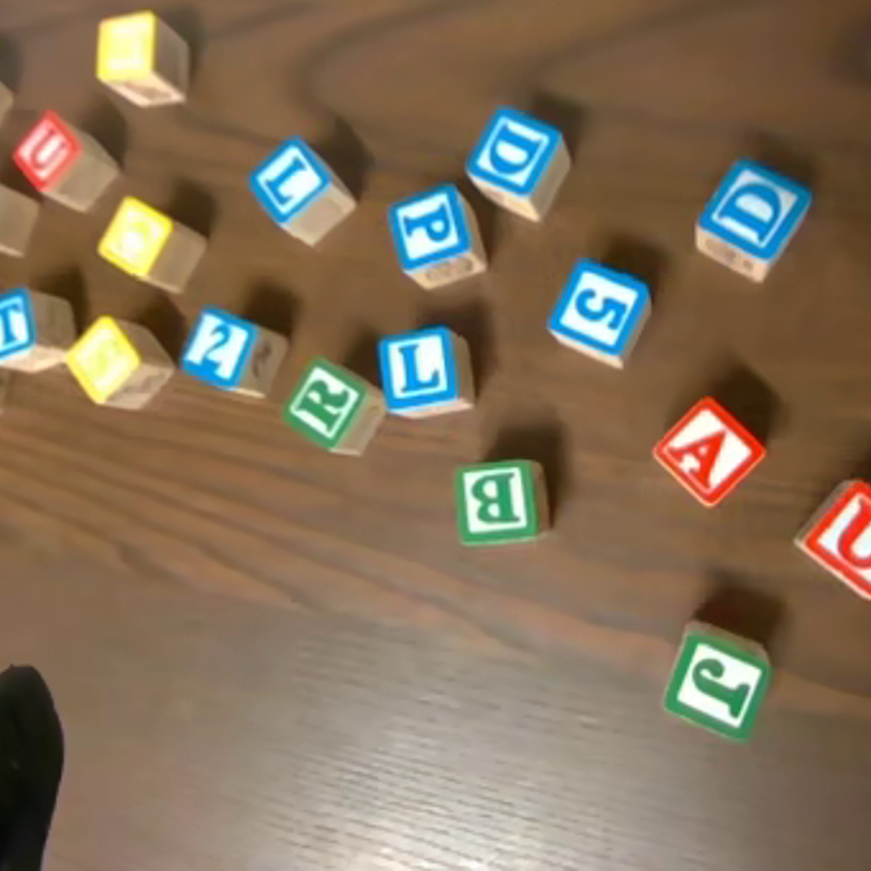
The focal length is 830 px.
### In image terms, is the red-edged block at (706,450) left of the end effector? Reply YES or NO.
NO.

### Sideways, where's the wooden block at (519,164) compared to the fingertips, in cm?
2.5 cm right.

### which way in the cam pic up or down so the jaws face the wooden block at (519,164)
Up.

